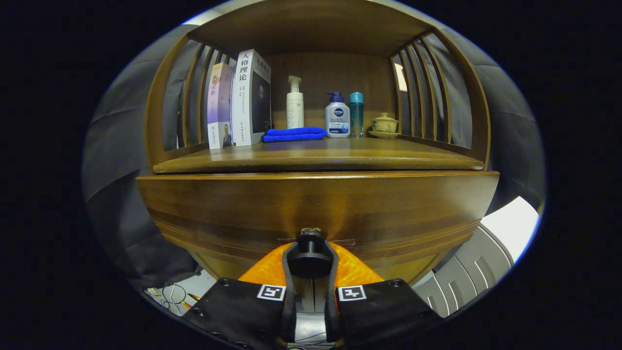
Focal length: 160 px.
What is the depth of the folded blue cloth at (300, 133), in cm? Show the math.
True size ≈ 13.3 cm
Edges: (263, 136), (326, 132)
Size in the image = sqrt((326 - 263)^2 + (136 - 132)^2) = 63 px
Distance = focal length * true size / size in the image = 160 * 13.3 / 63 = 33.8 cm
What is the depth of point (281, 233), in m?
0.148
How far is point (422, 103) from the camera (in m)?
0.278
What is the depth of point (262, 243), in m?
0.153
